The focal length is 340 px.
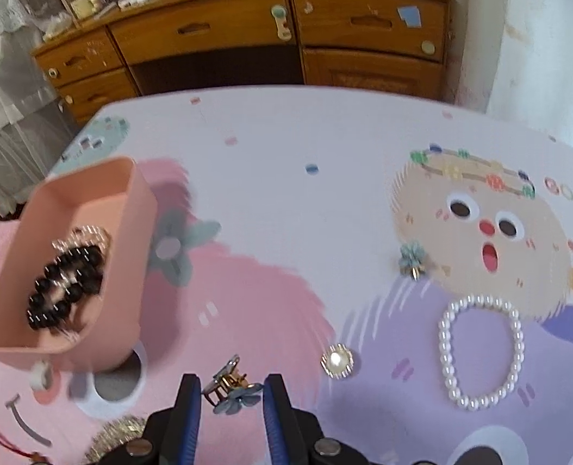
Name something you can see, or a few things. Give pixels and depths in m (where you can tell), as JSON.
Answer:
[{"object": "pearl bracelet", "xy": [480, 349]}, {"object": "round pearl brooch", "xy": [336, 360], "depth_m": 0.187}, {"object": "small white ring", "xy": [39, 374]}, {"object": "blue flower hair clip", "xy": [232, 390], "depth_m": 0.119}, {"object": "cartoon-print table", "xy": [338, 140], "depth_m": 0.307}, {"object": "clear bead bracelet", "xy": [83, 235]}]

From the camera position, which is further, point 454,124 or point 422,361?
point 454,124

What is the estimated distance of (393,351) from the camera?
0.187 m

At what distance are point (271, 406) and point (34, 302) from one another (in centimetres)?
24.3

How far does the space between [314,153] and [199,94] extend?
0.195m

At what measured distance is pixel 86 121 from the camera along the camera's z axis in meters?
1.016

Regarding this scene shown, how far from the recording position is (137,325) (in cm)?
20.9

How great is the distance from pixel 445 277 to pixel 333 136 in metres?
0.168

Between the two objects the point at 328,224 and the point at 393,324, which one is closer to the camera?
the point at 393,324

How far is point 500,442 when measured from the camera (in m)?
0.143

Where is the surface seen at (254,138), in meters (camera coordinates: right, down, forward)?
(-0.029, -0.094, 0.321)

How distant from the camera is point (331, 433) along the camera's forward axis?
161mm

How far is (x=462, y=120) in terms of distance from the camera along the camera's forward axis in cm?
31.9

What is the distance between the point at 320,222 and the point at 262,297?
73 mm

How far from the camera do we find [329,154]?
0.968ft

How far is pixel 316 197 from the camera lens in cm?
26.5

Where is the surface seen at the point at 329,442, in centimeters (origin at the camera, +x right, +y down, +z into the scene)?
(1.3, 5.5, 7.6)

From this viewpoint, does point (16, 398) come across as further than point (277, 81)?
No
